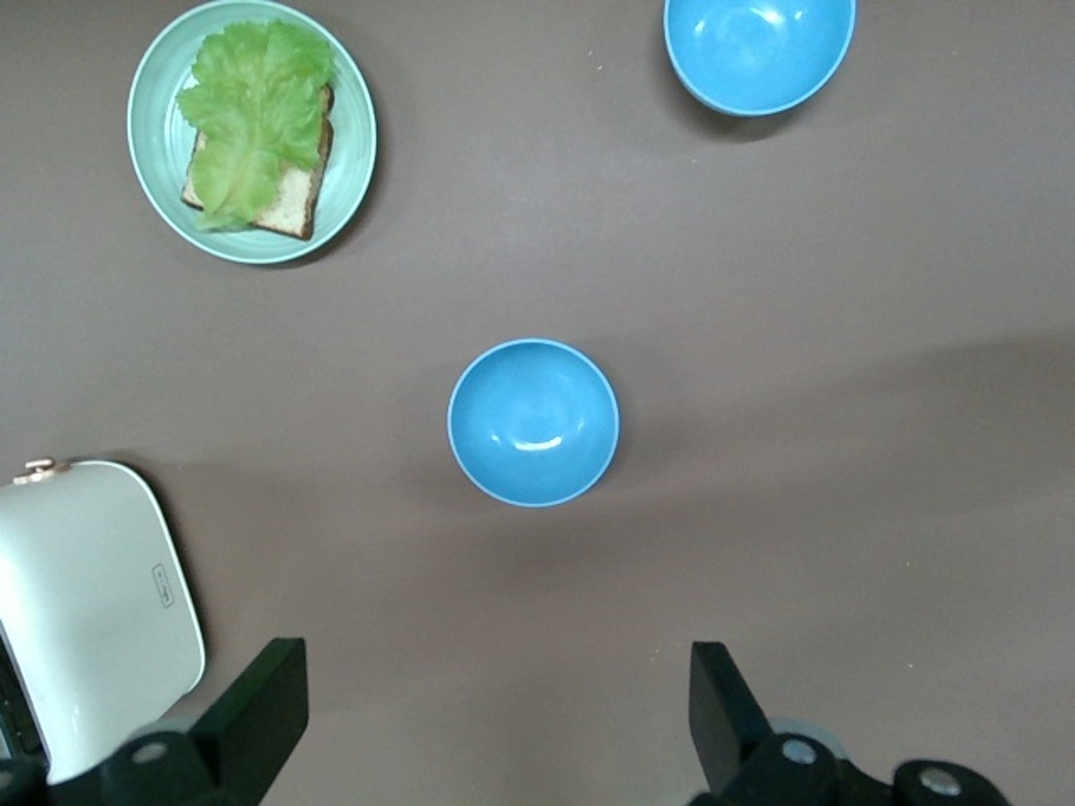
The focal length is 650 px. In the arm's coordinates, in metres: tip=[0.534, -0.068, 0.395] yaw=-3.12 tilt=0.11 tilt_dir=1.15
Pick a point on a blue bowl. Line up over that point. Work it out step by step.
Blue bowl: pixel (531, 410)
Where the gripper would land: (553, 396)
Error right in the image ≈ -0.018 m
Error up in the image ≈ -0.012 m
Image right, in the arm's axes = (cos(yaw), sin(yaw)) = (cos(-3.12), sin(-3.12)) = (-1.000, -0.022)
Image up, in the arm's axes = (-sin(yaw), cos(yaw)) = (0.022, -1.000)
Move = error right × image right + error up × image up = -0.018 × (-1.000, -0.022) + (-0.012) × (0.022, -1.000) = (0.018, 0.012) m
Goal = tip + move = (0.534, -0.068) + (0.018, 0.012) = (0.552, -0.056) m
Length of the move = √(0.018² + 0.012²) = 0.022 m
Lined up to begin with (within 0.02 m)? 0.022 ≥ 0.02, so no
